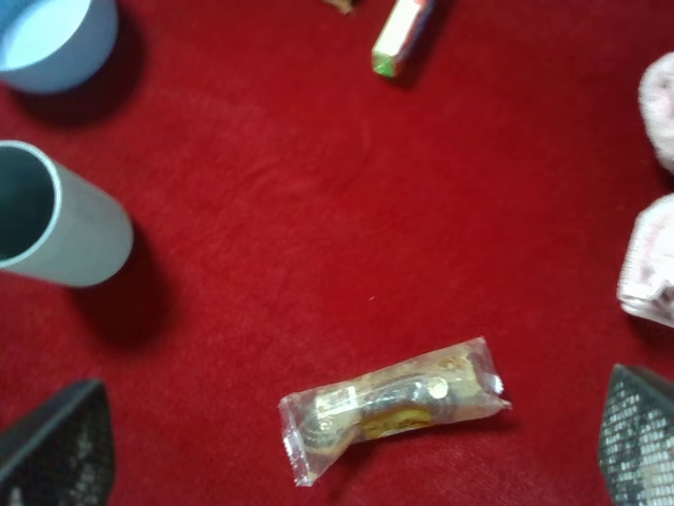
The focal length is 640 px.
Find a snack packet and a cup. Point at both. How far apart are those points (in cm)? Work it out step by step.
Snack packet: at (448, 385), depth ≈ 37.5 cm
Cup: at (66, 234), depth ≈ 36.5 cm
Difference in the image plane ≈ 23.4 cm
Depth difference = 37.5 - 36.5 = 1.0 cm
Total distance = √(difference in the image plane² + depth difference²) = √(23.4² + 1.0²) = 23.4 cm
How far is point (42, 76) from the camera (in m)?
0.458
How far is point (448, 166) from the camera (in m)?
0.441
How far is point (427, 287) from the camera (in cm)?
42.6
